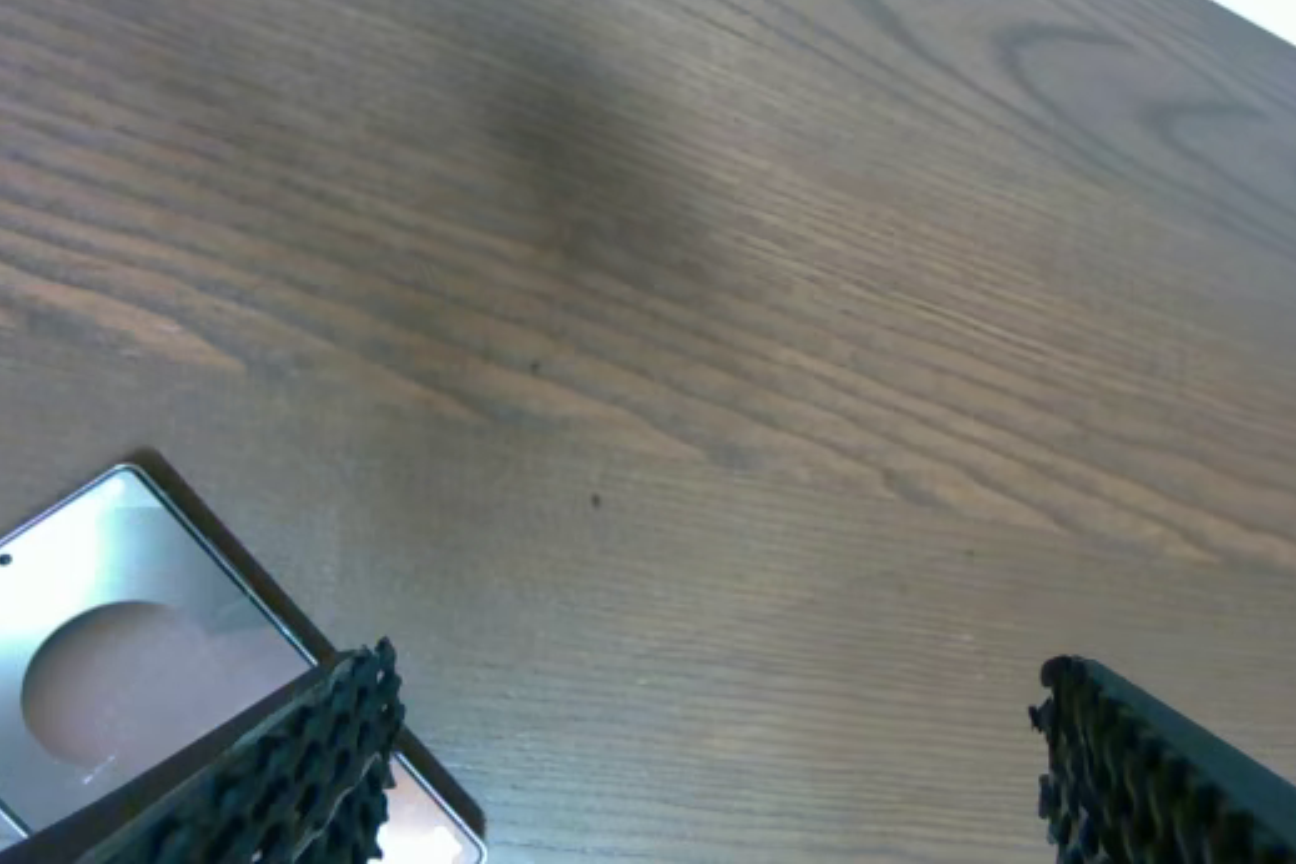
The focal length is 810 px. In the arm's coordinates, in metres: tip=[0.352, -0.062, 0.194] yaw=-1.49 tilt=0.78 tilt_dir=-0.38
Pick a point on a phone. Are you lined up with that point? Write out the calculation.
Phone: pixel (116, 643)
Spot straight below the gripper: (495, 635)
Offset right in the picture ≈ -0.104 m
Offset up in the picture ≈ -0.002 m
Picture right, in the arm's axes = (cos(yaw), sin(yaw)) = (cos(-1.49), sin(-1.49)) = (0.081, -0.997)
Picture up, in the arm's axes = (-sin(yaw), cos(yaw)) = (0.997, 0.081)
Move = offset right × picture right + offset up × picture up = -0.104 × (0.081, -0.997) + (-0.002) × (0.997, 0.081) = (-0.010, 0.104) m
Target = tip + move = (0.352, -0.062) + (-0.010, 0.104) = (0.342, 0.042) m
Length of the move = √((-0.010)² + 0.104²) = 0.104 m
Lined up (within 0.02 m)? 0.104 ≥ 0.02, so no
